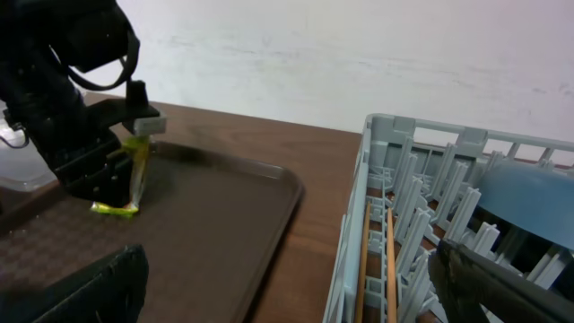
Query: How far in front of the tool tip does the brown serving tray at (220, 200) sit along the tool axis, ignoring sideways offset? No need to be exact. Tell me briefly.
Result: Estimated 26 centimetres.
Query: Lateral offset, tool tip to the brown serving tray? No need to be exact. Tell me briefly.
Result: Just about 9 centimetres left.
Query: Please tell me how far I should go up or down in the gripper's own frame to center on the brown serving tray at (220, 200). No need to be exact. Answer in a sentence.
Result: The gripper should go 14 centimetres down.
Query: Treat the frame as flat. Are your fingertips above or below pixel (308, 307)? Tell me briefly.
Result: In the frame, the fingertips are above pixel (308, 307).
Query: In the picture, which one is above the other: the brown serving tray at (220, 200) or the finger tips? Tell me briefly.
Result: The brown serving tray at (220, 200) appears above the finger tips in the picture.
